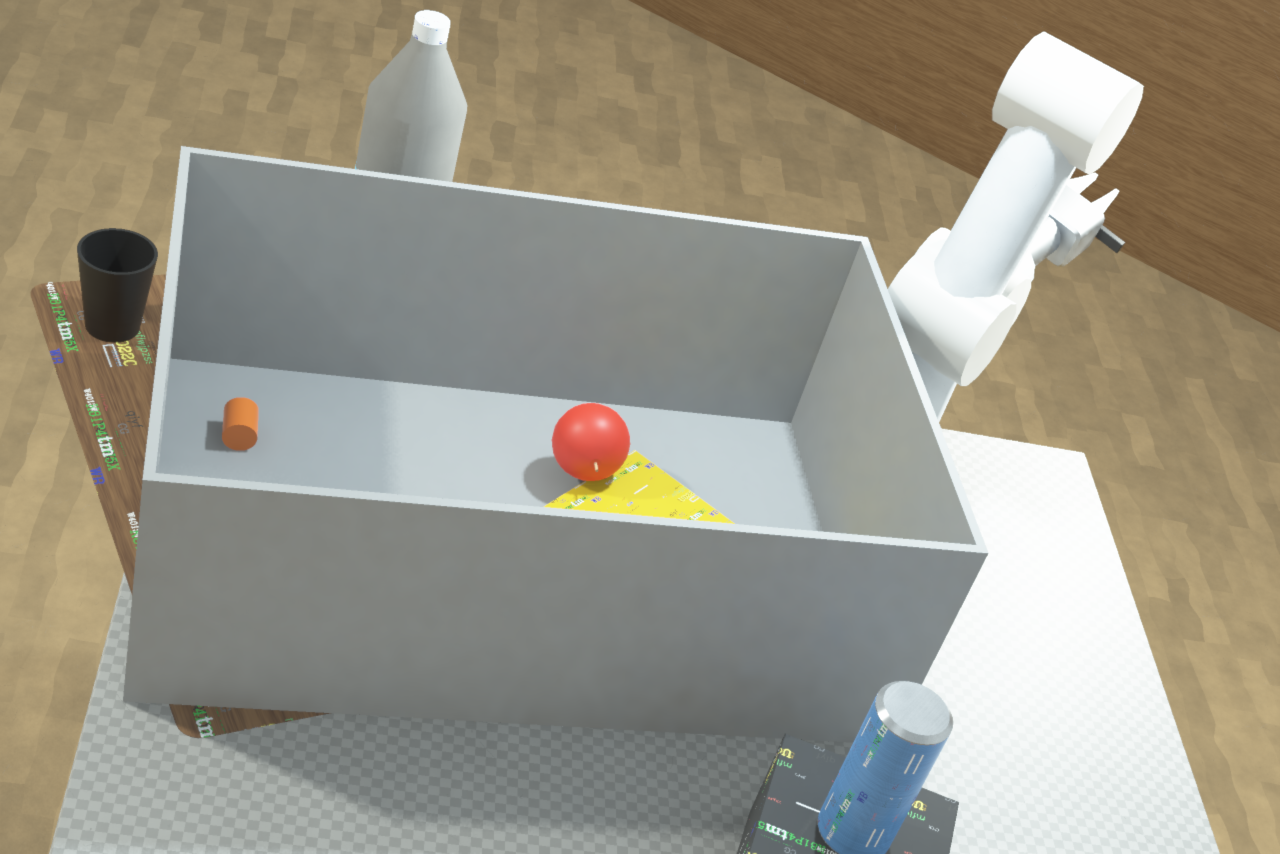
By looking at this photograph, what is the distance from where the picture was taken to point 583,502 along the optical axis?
155.2 centimetres

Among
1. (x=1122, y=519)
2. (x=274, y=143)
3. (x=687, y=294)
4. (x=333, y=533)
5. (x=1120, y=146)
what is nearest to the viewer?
(x=333, y=533)

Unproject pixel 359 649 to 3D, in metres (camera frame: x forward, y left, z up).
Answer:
(1.291, 0.202, -0.161)

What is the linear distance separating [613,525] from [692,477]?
40.1cm

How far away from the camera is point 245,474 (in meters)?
1.498

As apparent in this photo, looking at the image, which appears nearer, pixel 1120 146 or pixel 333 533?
pixel 333 533

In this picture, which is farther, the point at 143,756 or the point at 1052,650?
the point at 1052,650

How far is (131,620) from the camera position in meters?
1.242

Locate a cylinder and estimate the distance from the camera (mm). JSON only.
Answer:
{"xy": [240, 424], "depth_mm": 1500}

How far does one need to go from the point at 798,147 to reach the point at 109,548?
2.013m

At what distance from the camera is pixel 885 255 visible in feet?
12.561

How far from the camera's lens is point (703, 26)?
14.365ft

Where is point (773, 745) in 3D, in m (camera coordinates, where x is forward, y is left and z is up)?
(1.416, -0.106, -0.252)

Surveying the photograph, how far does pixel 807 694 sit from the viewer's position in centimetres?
139.0

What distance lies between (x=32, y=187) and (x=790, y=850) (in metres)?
2.509

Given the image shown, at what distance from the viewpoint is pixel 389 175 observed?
1496mm

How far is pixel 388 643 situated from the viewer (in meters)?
1.291

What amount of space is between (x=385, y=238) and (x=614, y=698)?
1.480 ft
